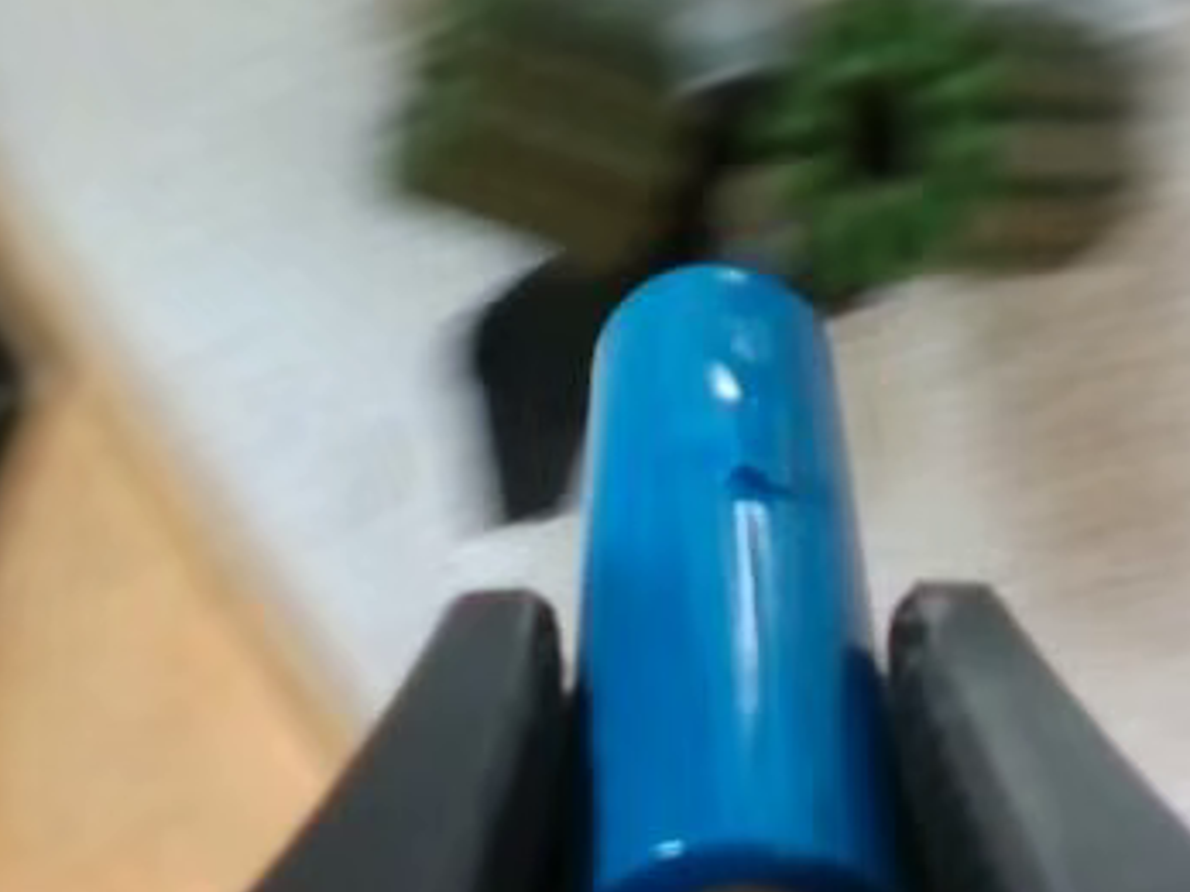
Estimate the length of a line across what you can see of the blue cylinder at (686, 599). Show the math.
True size ≈ 1.4 cm
Edges: (583, 601), (861, 597)
Size in pixels = sqrt((861 - 583)^2 + (601 - 597)^2) = 278 px
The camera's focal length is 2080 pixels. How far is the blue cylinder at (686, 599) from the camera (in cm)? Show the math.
Depth = focal length * true size / size in pixels = 2080 * 1.4 / 278 = 10.5 cm
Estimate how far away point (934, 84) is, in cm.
27.7
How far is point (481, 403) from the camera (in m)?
0.381
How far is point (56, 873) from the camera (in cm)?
50.3
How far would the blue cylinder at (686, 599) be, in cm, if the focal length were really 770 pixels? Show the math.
Depth = focal length * true size / size in pixels = 770 * 1.4 / 278 = 3.9 cm
